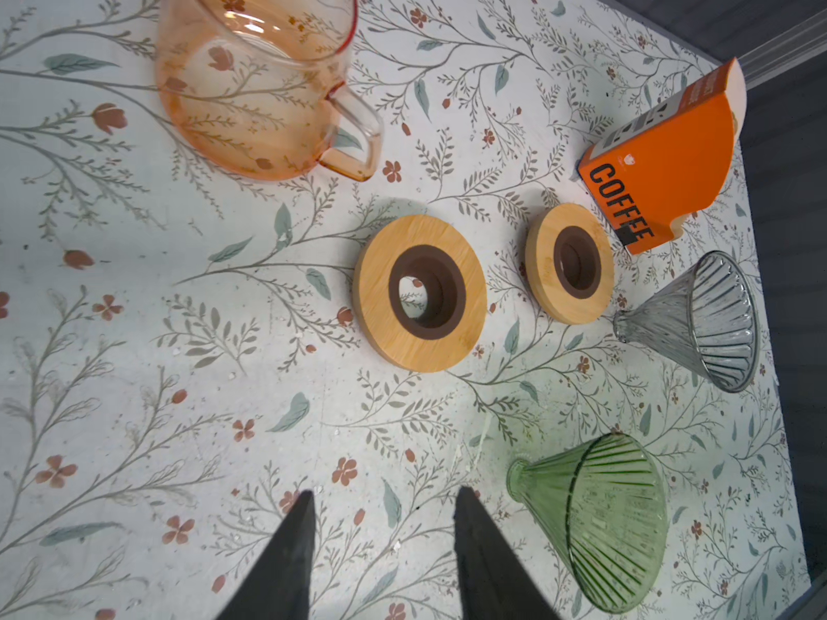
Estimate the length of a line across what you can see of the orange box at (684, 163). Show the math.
Actual size ≈ 9.3 cm
Edges: (652, 108), (710, 205)
Size in the image = √((710 − 652)² + (205 − 108)²) = 113 px
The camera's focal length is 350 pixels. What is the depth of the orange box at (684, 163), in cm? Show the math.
Distance = focal length × actual size / size in the image = 350 × 9.3 / 113 = 28.8 cm
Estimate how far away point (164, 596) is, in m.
0.178
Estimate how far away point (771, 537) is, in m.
0.446
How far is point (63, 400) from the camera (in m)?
0.169
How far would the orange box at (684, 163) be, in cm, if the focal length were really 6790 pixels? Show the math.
Distance = focal length × actual size / size in the image = 6790 × 9.3 / 113 = 558.8 cm
